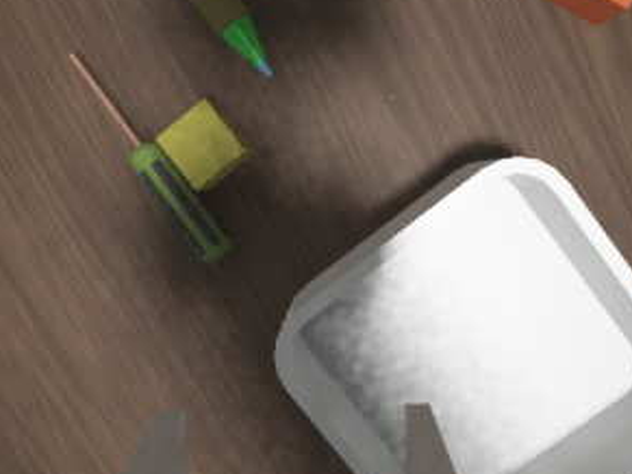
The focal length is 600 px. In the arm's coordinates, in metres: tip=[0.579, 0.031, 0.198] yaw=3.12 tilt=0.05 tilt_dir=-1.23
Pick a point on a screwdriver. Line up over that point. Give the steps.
Screwdriver: at (170, 188)
Spot straight below the gripper: (320, 308)
Error right in the picture ≈ -0.065 m
Error up in the picture ≈ 0.059 m
Picture right, in the arm's axes = (cos(yaw), sin(yaw)) = (cos(3.12), sin(3.12)) = (-1.000, 0.022)
Picture up, in the arm's axes = (-sin(yaw), cos(yaw)) = (-0.022, -1.000)
Move = error right × picture right + error up × picture up = -0.065 × (-1.000, 0.022) + 0.059 × (-0.022, -1.000) = (0.064, -0.060) m
Goal = tip + move = (0.579, 0.031) + (0.064, -0.060) = (0.643, -0.029) m
Length of the move = √(0.064² + (-0.060)²) = 0.088 m
Lined up before the move (within 0.02 m)? 0.088 ≥ 0.02, so no
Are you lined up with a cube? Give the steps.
Cube: at (205, 144)
Spot straight below the gripper: (320, 308)
Error right in the picture ≈ -0.046 m
Error up in the picture ≈ 0.077 m
Picture right, in the arm's axes = (cos(yaw), sin(yaw)) = (cos(3.12), sin(3.12)) = (-1.000, 0.022)
Picture up, in the arm's axes = (-sin(yaw), cos(yaw)) = (-0.022, -1.000)
Move = error right × picture right + error up × picture up = -0.046 × (-1.000, 0.022) + 0.077 × (-0.022, -1.000) = (0.044, -0.078) m
Goal = tip + move = (0.579, 0.031) + (0.044, -0.078) = (0.623, -0.047) m
Length of the move = √(0.044² + (-0.078)²) = 0.090 m
Lined up (within 0.02 m)? 0.090 ≥ 0.02, so no
